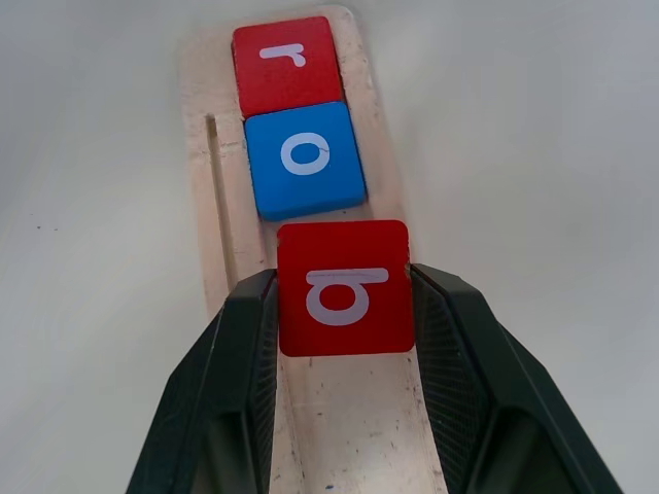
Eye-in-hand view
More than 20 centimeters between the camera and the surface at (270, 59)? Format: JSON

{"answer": false}

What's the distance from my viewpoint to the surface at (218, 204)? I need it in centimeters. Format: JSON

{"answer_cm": 12.5}

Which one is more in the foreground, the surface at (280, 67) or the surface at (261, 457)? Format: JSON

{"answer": "surface at (261, 457)"}

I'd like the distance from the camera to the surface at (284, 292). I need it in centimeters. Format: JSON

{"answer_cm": 9.7}

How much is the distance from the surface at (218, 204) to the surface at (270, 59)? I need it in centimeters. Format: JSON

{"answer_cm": 5.0}

